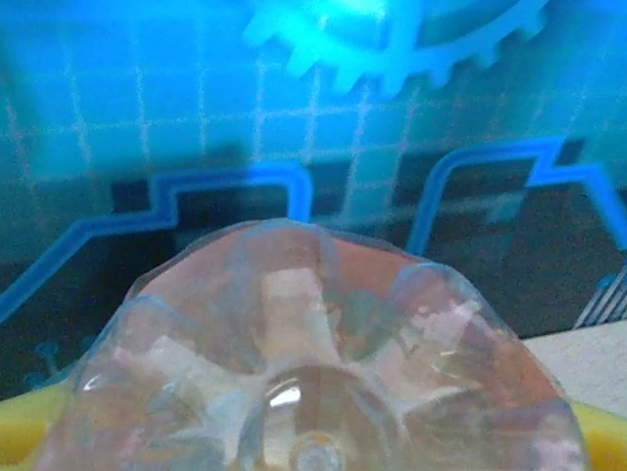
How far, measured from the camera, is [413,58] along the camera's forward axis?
355 mm

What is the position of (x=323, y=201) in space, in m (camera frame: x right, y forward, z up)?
(0.007, 0.420, 0.027)

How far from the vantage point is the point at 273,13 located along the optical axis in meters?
0.306

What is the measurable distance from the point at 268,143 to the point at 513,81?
7.40 inches

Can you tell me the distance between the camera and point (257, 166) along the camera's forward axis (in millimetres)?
379

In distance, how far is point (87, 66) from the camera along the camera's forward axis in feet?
0.963

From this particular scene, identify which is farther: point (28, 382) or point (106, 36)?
point (28, 382)

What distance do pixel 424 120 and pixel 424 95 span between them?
0.022 meters

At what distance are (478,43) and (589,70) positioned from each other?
0.108 metres

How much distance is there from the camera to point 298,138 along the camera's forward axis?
372 mm

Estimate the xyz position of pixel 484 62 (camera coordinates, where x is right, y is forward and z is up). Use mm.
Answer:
(121, 374, 122)

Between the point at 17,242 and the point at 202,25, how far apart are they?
20.0cm

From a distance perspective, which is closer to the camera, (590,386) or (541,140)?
(541,140)

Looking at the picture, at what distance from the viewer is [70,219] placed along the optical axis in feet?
1.185

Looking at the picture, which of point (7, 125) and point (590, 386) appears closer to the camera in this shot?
point (7, 125)

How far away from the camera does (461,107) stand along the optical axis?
39.7 centimetres

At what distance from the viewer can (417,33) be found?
0.344m

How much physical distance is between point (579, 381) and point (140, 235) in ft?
1.714

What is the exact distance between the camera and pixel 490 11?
1.140ft

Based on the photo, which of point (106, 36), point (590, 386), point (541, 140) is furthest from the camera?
point (590, 386)

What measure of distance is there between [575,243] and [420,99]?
0.285 metres

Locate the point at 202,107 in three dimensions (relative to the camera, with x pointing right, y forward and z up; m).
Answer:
(-0.071, 0.334, 0.082)

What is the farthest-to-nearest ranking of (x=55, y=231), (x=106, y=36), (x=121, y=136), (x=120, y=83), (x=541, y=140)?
(x=541, y=140), (x=55, y=231), (x=121, y=136), (x=120, y=83), (x=106, y=36)
